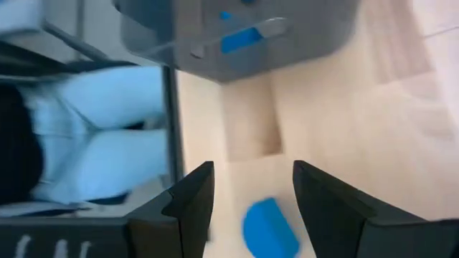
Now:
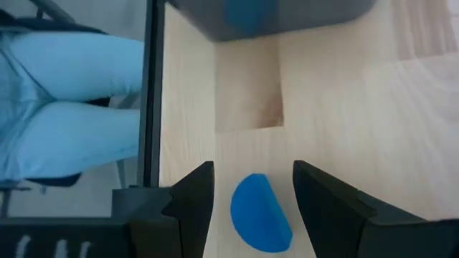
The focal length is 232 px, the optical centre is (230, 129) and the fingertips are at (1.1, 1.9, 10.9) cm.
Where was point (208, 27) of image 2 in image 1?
[211, 77]
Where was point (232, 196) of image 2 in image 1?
[244, 219]
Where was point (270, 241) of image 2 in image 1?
[279, 256]
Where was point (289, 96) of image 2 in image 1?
[287, 125]
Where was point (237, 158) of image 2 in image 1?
[247, 183]
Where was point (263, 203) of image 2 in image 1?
[270, 223]
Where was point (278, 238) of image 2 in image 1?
[285, 253]
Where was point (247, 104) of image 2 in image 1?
[252, 136]
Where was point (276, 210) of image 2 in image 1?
[282, 228]
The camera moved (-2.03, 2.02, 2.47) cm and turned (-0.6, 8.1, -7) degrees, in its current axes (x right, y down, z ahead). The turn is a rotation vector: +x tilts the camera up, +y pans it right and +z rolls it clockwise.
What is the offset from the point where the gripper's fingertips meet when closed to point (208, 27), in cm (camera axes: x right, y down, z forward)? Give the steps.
In image 1: (211, 77)
Lens distortion: small
With the camera's turn undone = (211, 77) rotated by (0.6, -8.1, 7) degrees = (184, 69)
Disparity in y = 69 − 27 = 42 px
Pixels from centre = 69 − 129 = -60 px
Depth = (focal length × move down − pixels from centre × move ahead) / disparity = (232 × 2.02 − (-60) × 2.47) / 42 = (468.64 − (-148.2)) / 42 = 616.84 / 42 = 14.7 cm
Right of the camera = (x − centre x) × depth / focal length = (208 − 230) × 14.7 / 232 = -1.4 cm
Down from the camera = (y − centre y) × depth / focal length = (27 − 129) × 14.7 / 232 = -6.5 cm
Offset = (right, down, depth) − fingertips = (-1.4, -6.5, 14.7) − (1.1, 1.9, 10.9) = (-2.5, -8.4, 3.8) cm
If I closed now, would that point be between the fingertips? no
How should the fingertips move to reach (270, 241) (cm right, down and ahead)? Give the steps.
In image 1: (279, 256)
Lens distortion: small
With the camera's turn undone = (279, 256) rotated by (0.6, -8.1, 7) degrees = (230, 254)
Disparity in x = 230 − 270 = -40 px
Pixels from centre = 230 − 230 = 0 px
Depth = (focal length × move right − pixels from centre × move ahead) / disparity = (232 × (-2.03) − 0 × 2.47) / (-40) = (-470.96 − 0) / (-40) = -470.96 / (-40) = 11.8 cm
Right of the camera = (x − centre x) × depth / focal length = (270 − 230) × 11.8 / 232 = 2.0 cm
Down from the camera = (y − centre y) × depth / focal length = (241 − 129) × 11.8 / 232 = 5.7 cm
Offset = (right, down, depth) − fingertips = (2.0, 5.7, 11.8) − (1.1, 1.9, 10.9) = (0.9, 3.8, 0.9) cm
If I closed now, would that point be between the fingertips? no
